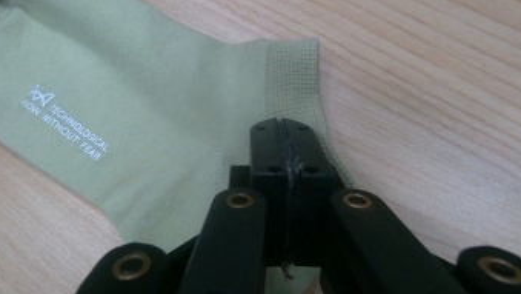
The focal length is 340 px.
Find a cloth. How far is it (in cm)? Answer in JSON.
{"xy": [120, 99], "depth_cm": 12.8}
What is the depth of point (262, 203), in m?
0.070
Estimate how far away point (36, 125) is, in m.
0.125
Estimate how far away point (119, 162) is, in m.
0.119
